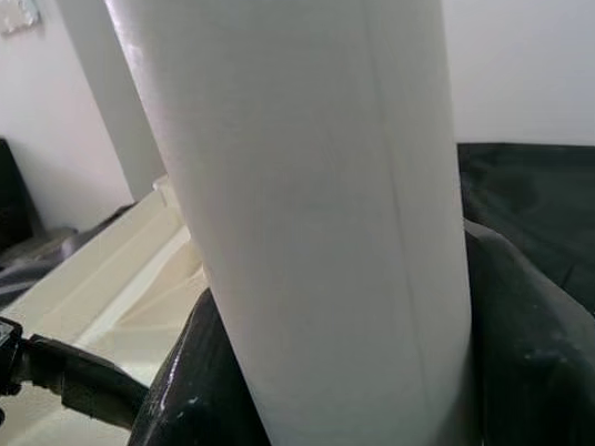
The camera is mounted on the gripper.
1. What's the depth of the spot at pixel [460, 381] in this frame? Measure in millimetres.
61
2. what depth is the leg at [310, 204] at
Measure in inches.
2.0
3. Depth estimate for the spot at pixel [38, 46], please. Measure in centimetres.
85.3
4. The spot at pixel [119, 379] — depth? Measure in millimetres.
206
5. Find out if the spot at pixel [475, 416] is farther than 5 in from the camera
no
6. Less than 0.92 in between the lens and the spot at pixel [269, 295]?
no
